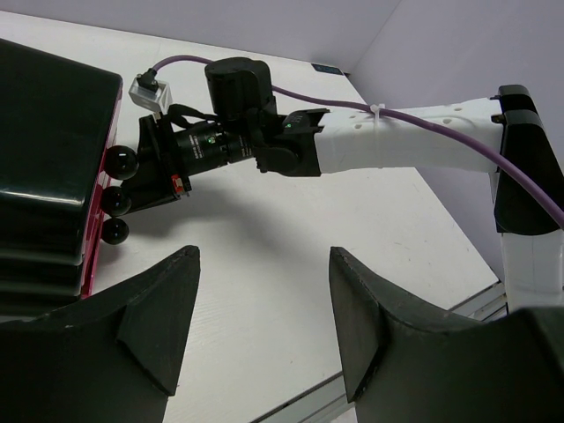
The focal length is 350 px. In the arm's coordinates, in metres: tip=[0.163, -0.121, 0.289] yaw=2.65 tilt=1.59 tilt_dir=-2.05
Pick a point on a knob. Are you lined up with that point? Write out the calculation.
Knob: at (122, 165)
Spot straight below the gripper: (144, 395)
Offset right in the picture ~ -0.082 m
Offset up in the picture ~ 0.138 m
Picture right, in the arm's axes = (cos(yaw), sin(yaw)) = (cos(2.65), sin(2.65)) = (-0.882, 0.472)
Picture up, in the arm's axes = (-sin(yaw), cos(yaw)) = (-0.472, -0.882)
Move = offset right * picture right + offset up * picture up = -0.082 * (-0.882, 0.472) + 0.138 * (-0.472, -0.882) = (0.007, -0.160) m
Target = tip + move = (0.163, -0.121) + (0.007, -0.160) = (0.170, -0.281) m
Distance to move = sqrt(0.007**2 + (-0.160)**2) = 0.160 m
Lined up (within 0.02 m)? 0.160 >= 0.02, so no
